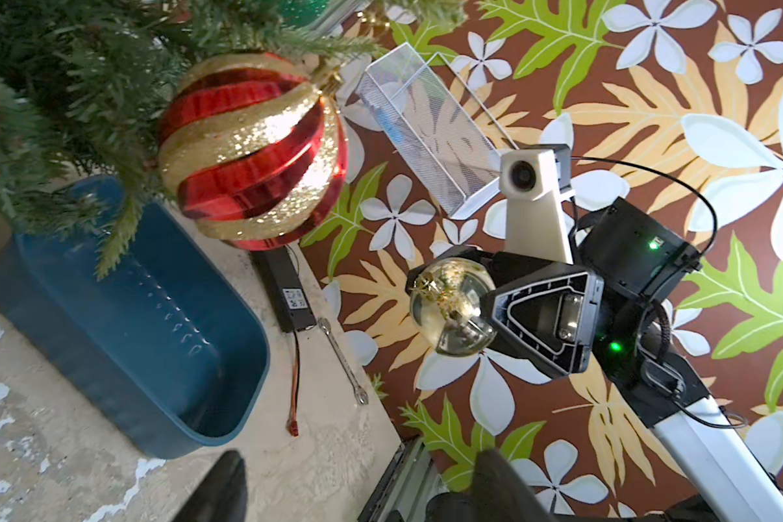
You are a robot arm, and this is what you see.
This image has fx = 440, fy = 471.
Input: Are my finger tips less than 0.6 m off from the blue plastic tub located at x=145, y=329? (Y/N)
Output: Y.
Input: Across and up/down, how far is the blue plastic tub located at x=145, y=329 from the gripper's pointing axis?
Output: 0.215 m left, then 0.192 m down.
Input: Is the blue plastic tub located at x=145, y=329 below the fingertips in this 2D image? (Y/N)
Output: N.
